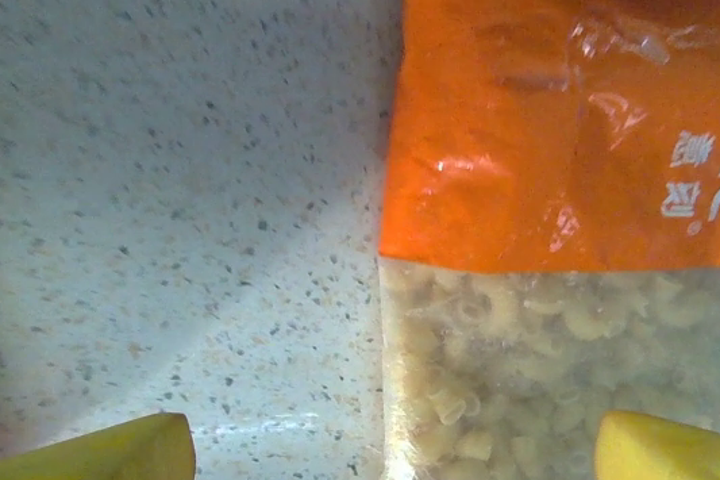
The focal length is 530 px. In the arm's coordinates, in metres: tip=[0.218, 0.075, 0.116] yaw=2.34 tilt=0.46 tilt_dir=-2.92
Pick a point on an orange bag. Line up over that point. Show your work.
Orange bag: at (559, 185)
Where the gripper would land: (320, 319)
Error right in the image ≈ 0.067 m
Error up in the image ≈ 0.046 m
Image right, in the arm's axes = (cos(yaw), sin(yaw)) = (cos(2.34), sin(2.34)) = (-0.696, 0.718)
Image up, in the arm's axes = (-sin(yaw), cos(yaw)) = (-0.718, -0.696)
Move = error right * image right + error up * image up = 0.067 * (-0.696, 0.718) + 0.046 * (-0.718, -0.696) = (-0.080, 0.016) m
Target = tip + move = (0.218, 0.075) + (-0.080, 0.016) = (0.138, 0.091) m
Distance to move = sqrt((-0.080)^2 + 0.016^2) = 0.082 m
Lined up to begin with (within 0.02 m)? 0.082 >= 0.02, so no
